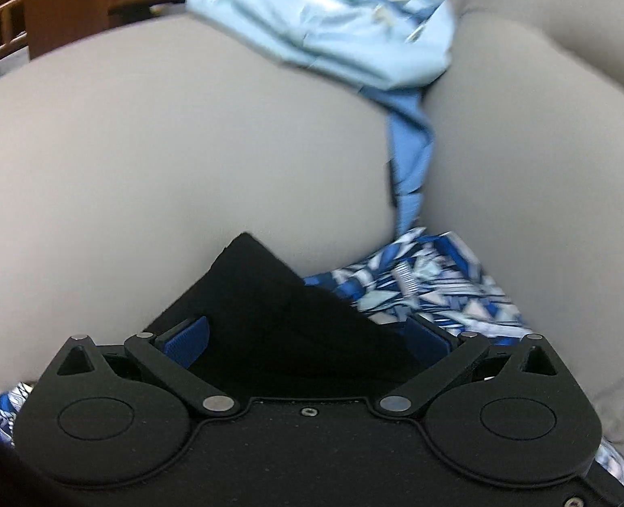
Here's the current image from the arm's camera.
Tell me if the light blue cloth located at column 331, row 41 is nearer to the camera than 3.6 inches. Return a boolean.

false

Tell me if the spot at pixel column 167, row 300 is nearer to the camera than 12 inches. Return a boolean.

true

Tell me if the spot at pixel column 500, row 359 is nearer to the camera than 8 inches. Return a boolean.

true

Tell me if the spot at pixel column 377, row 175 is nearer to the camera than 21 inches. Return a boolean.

true

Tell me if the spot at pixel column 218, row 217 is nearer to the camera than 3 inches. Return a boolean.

false

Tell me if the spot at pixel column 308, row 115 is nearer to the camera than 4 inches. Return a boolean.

false

